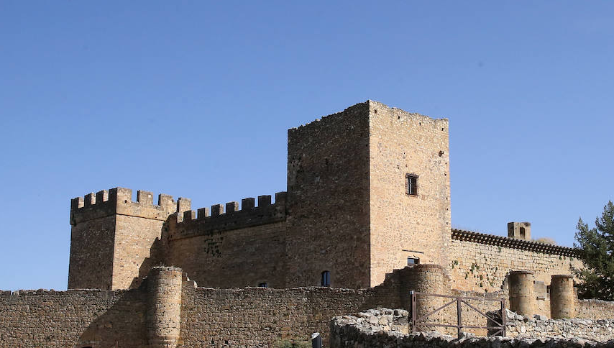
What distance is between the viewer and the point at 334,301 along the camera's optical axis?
89.4 ft

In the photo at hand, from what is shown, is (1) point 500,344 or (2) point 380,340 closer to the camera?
(1) point 500,344

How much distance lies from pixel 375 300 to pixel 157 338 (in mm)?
7692

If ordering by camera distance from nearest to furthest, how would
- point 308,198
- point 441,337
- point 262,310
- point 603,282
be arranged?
point 441,337 < point 262,310 < point 308,198 < point 603,282

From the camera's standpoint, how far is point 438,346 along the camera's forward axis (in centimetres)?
1318

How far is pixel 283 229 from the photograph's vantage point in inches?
1342

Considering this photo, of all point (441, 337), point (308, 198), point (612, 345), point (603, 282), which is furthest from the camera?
point (603, 282)

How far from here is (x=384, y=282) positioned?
26.8 meters

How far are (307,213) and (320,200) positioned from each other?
0.86 meters

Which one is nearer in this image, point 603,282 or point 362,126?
point 362,126

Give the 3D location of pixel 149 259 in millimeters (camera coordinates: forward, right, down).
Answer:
(39963, -7562, 4140)

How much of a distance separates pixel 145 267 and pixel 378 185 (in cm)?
1431

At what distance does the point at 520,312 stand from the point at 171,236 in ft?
59.6

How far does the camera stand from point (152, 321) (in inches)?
1120

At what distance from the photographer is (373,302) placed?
26.4m

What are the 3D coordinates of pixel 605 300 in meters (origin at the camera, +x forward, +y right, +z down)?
(36.87, 13.14, 5.60)

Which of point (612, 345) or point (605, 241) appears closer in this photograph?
point (612, 345)

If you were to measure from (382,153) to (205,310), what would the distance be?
344 inches

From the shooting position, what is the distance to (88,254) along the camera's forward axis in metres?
40.1

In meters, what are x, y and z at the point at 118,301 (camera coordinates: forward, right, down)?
(29.39, -6.69, 4.52)

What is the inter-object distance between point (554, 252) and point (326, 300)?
1499cm

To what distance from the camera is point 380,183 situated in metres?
30.8

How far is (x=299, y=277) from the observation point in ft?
107
